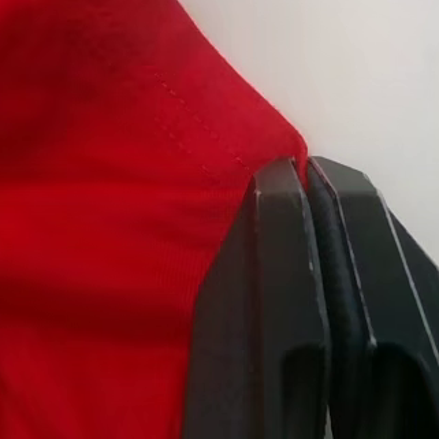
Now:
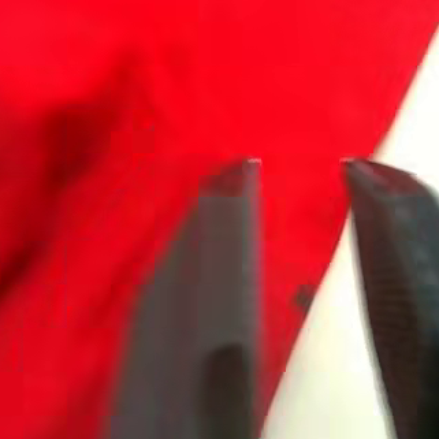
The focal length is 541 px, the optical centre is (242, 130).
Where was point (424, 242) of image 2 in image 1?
on the gripper
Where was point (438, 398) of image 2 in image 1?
on the gripper
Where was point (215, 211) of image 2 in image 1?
on the gripper
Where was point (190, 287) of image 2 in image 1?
on the gripper
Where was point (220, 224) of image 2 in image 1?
on the gripper
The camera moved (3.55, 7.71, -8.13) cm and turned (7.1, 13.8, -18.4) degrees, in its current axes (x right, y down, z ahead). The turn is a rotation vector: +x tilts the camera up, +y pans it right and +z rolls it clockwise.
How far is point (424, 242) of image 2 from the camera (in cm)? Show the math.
In image 1: it moves with the camera, so can't triangulate
Estimated depth: about 6.8 cm
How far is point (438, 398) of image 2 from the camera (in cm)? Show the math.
In image 1: it moves with the camera, so can't triangulate
Estimated depth: about 6.0 cm
